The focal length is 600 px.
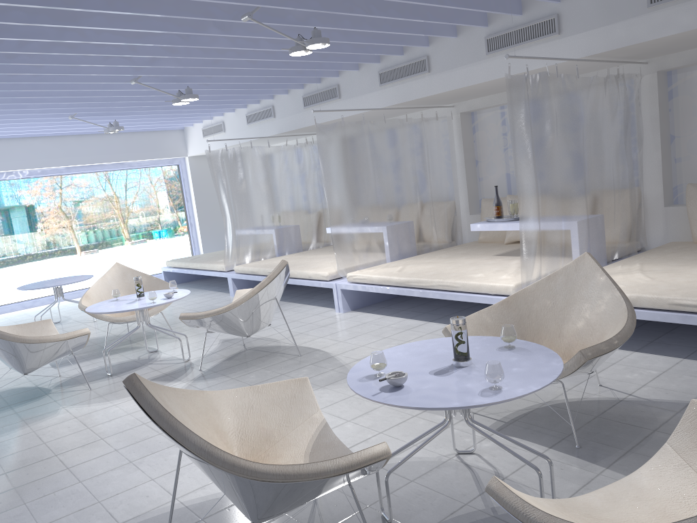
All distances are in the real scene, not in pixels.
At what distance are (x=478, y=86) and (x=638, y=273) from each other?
8.06ft

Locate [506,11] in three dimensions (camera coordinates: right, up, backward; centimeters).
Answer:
(128, 201, -487)

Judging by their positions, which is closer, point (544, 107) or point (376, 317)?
point (544, 107)

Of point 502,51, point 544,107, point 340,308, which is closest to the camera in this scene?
point 544,107

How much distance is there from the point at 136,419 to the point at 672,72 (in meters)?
5.18

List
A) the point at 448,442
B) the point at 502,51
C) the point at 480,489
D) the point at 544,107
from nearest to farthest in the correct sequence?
the point at 480,489 < the point at 448,442 < the point at 544,107 < the point at 502,51

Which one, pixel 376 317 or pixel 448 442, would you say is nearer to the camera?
pixel 448 442

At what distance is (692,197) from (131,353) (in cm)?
506

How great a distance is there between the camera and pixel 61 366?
17.3ft

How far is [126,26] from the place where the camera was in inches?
157

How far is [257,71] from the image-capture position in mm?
6229

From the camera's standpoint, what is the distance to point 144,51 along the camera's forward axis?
15.7 ft

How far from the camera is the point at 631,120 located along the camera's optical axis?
5001 millimetres

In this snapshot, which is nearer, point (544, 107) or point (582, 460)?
point (582, 460)

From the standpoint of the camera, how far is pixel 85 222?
35.8 feet

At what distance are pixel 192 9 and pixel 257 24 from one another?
2.60 feet

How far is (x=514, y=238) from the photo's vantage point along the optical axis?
637cm

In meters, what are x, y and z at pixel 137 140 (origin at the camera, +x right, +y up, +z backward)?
(-3.38, 1.94, -9.70)

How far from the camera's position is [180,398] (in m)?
2.26

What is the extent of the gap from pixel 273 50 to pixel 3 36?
2.32 meters

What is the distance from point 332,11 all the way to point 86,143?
633 cm

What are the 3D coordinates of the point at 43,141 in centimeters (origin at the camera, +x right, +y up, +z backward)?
(-445, 175, -883)

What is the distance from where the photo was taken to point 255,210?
789cm
